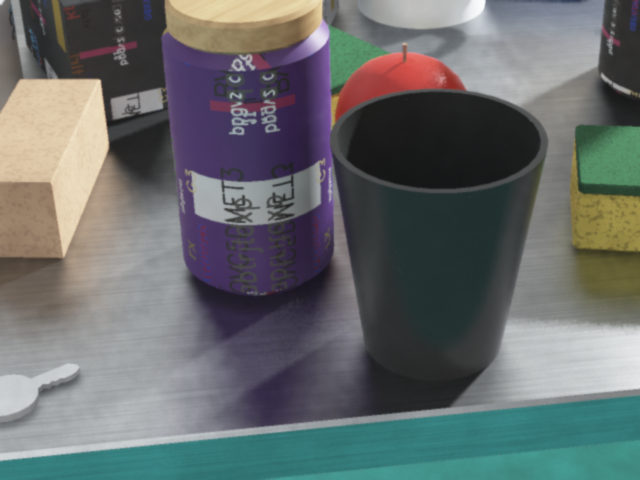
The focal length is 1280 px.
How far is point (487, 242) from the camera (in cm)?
51.4
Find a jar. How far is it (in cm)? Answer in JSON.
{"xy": [251, 140], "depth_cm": 56.5}
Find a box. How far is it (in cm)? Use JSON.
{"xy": [48, 163], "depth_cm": 64.1}
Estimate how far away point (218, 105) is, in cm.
55.7
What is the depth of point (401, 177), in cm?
58.0
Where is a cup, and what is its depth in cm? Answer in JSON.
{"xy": [436, 239], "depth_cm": 50.8}
